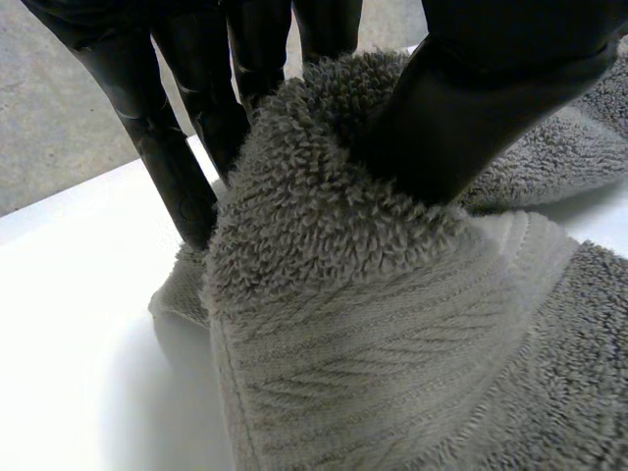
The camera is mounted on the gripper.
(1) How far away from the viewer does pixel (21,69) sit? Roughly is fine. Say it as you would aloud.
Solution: four hundred eighty-seven millimetres
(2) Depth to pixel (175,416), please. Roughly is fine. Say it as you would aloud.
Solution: one hundred ninety-seven millimetres
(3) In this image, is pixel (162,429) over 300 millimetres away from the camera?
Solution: no
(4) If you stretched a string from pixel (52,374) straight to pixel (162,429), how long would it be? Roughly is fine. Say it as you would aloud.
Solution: ninety-nine millimetres
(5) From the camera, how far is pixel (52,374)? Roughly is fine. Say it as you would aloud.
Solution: two hundred thirty-eight millimetres
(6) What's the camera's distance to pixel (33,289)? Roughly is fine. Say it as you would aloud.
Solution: three hundred twenty-three millimetres
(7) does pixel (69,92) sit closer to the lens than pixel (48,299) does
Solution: no
